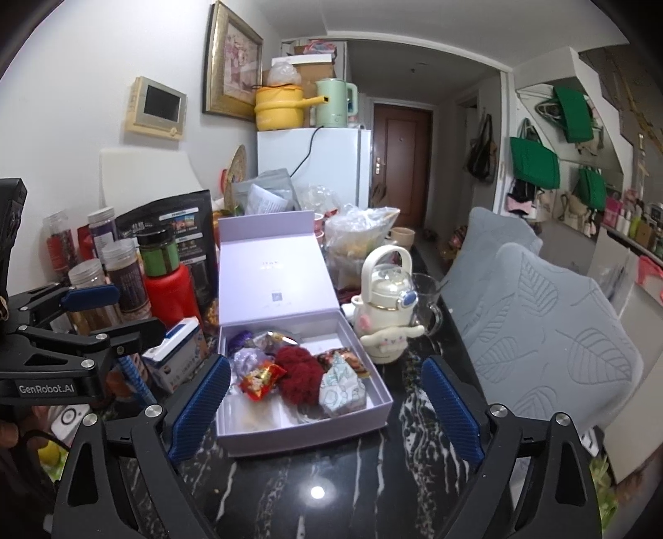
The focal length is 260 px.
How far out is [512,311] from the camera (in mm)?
433

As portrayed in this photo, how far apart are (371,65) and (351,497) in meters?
2.874

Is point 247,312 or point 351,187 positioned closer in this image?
point 247,312

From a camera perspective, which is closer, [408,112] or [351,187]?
[351,187]

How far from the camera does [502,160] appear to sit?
4.826 feet

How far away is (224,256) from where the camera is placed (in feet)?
1.708

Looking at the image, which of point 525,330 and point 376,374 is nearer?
point 376,374

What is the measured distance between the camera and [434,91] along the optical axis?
240.2 centimetres

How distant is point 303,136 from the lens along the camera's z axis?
1.003m

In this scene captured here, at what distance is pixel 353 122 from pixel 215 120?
632mm

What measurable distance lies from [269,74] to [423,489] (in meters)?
1.340

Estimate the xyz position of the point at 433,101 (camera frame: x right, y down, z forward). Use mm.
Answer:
(1459, -2427, 2901)

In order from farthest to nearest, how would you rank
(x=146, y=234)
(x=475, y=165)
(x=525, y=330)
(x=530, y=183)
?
(x=475, y=165), (x=530, y=183), (x=525, y=330), (x=146, y=234)

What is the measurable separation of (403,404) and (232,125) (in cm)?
113.8

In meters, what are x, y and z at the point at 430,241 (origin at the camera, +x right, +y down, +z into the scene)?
(1.414, -0.413, 3.449)

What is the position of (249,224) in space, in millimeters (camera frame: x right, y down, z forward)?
(-183, -102, 551)

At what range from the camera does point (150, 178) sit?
1.698 ft

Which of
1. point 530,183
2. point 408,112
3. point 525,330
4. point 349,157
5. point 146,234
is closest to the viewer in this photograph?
point 146,234

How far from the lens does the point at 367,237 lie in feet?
1.940

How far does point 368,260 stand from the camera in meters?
0.365

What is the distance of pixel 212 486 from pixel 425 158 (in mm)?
4166

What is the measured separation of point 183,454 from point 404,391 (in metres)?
0.372

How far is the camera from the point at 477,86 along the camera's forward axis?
1731mm
